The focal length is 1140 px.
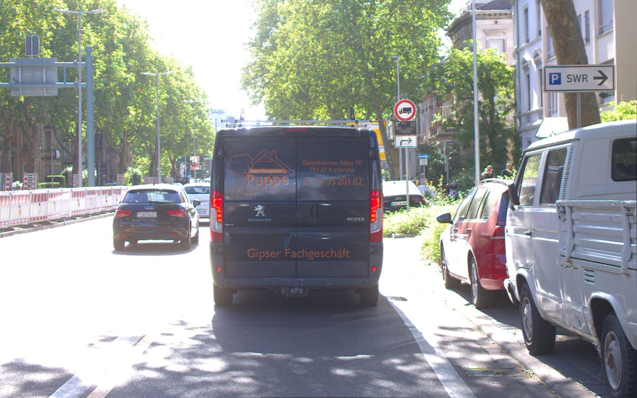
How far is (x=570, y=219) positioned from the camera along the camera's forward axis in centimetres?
824

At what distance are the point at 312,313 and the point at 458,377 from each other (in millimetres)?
4401

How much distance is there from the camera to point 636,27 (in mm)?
43609

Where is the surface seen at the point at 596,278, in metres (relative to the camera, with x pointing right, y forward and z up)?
(1.89, 7.66, -0.56)

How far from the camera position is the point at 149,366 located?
9268mm

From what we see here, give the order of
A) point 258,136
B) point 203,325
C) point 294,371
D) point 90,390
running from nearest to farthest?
point 90,390 < point 294,371 < point 203,325 < point 258,136

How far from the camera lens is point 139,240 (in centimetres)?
2457

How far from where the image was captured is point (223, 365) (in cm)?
938

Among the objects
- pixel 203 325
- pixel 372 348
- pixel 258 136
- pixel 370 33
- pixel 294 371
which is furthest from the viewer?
pixel 370 33

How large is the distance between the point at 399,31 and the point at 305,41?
234 inches

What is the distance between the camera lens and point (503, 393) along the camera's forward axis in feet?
27.0

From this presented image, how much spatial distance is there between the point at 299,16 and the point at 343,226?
59.6 metres

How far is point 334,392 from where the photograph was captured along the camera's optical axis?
820 centimetres

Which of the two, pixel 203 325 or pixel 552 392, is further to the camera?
pixel 203 325

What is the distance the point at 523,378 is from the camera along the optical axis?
900 centimetres

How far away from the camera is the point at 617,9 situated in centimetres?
4584

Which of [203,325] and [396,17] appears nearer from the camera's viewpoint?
[203,325]

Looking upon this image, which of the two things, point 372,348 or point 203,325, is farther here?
point 203,325

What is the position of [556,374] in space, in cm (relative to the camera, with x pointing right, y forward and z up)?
(187, 889, -139)

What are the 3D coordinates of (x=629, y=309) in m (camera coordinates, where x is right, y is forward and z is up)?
(1.93, 7.02, -0.70)

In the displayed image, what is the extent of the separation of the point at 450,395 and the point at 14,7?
61903 mm

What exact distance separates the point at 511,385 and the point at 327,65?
5820 cm

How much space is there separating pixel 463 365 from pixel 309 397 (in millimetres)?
1971
